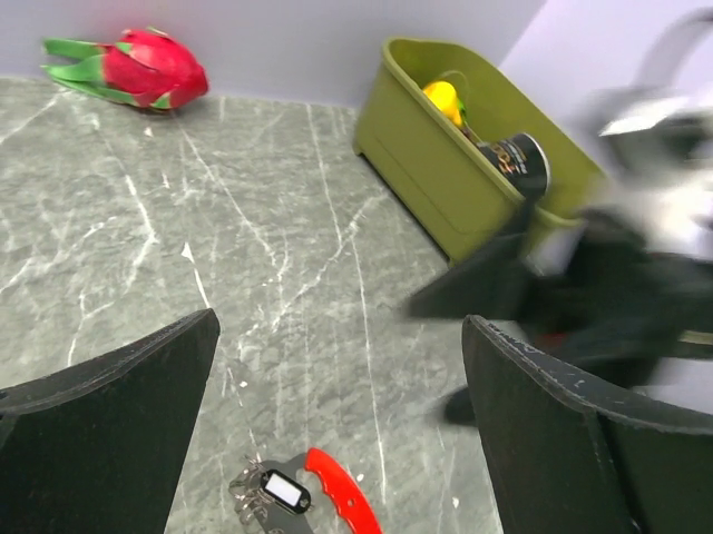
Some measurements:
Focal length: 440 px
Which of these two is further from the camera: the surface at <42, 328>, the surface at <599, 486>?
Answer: The surface at <42, 328>.
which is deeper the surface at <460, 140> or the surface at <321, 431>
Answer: The surface at <460, 140>.
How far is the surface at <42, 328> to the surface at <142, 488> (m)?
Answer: Approx. 0.353 meters.
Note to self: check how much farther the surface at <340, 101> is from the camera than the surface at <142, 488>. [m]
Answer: Approx. 0.687 meters.
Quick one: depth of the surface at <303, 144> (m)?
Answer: Approx. 0.683 meters.
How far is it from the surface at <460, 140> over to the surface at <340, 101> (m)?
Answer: Approx. 0.323 meters.
